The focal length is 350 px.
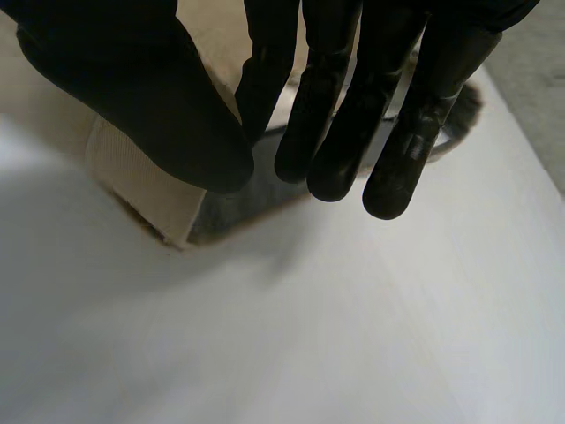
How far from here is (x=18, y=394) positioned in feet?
0.344

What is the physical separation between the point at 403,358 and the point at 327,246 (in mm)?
79

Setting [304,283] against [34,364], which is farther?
[304,283]

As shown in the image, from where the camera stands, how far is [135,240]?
0.142 m

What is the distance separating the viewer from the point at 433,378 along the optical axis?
21.0cm

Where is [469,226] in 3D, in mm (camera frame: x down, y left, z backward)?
(16, -173, -314)

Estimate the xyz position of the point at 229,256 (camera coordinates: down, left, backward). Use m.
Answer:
(0.022, 0.023, -0.163)

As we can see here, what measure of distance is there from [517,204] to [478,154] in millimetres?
81

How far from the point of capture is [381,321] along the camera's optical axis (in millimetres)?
202

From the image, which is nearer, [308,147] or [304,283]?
[308,147]

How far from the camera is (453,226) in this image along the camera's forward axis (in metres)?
0.296

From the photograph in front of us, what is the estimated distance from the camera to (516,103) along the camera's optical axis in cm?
59.7

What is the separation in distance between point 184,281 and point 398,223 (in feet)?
0.543

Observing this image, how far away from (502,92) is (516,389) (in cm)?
53.1

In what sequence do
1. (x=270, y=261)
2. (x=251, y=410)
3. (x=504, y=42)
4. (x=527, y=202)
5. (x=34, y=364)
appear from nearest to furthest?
(x=34, y=364) < (x=251, y=410) < (x=270, y=261) < (x=527, y=202) < (x=504, y=42)

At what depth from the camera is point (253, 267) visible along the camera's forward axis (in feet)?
0.549

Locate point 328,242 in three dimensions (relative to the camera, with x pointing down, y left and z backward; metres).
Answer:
(0.019, -0.029, -0.203)

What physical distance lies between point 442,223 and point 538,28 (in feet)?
1.599

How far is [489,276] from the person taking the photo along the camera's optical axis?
11.87 inches

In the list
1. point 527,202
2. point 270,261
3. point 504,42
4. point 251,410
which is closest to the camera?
point 251,410

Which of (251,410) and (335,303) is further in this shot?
(335,303)

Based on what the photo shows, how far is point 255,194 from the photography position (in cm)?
18.2

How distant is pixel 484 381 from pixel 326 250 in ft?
0.516
